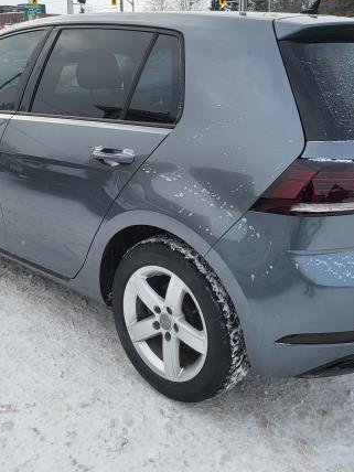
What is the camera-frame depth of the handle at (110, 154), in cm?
190.0
